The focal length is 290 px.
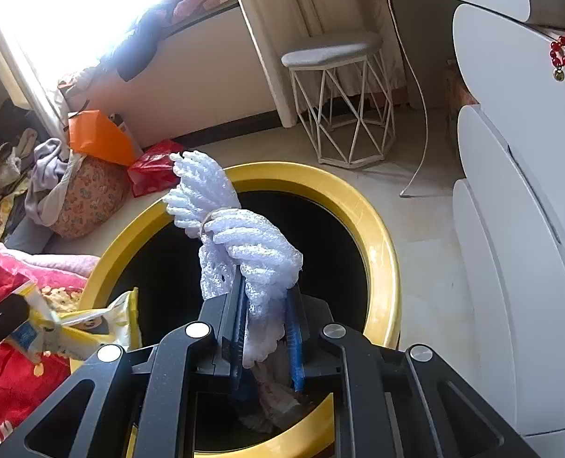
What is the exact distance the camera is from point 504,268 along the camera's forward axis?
35.8cm

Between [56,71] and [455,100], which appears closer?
[455,100]

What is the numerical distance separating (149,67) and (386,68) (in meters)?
1.133

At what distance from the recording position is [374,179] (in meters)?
0.937

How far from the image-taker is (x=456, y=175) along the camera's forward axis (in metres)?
0.819

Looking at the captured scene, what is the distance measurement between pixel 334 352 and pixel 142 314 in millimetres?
249

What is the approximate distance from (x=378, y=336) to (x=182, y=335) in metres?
0.098

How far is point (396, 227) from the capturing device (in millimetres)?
788

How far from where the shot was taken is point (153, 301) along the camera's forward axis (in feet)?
0.906

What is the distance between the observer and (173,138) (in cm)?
151.1

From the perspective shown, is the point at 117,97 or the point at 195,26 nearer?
the point at 195,26

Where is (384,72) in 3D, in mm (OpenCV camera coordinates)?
(348, -507, 799)

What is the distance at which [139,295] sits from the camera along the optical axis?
0.262m

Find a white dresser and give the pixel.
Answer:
[545, 225]

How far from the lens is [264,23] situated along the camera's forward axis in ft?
2.642

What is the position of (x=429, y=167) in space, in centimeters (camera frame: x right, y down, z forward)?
(51.5, -20.3, 88.5)

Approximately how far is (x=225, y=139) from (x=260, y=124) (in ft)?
0.765
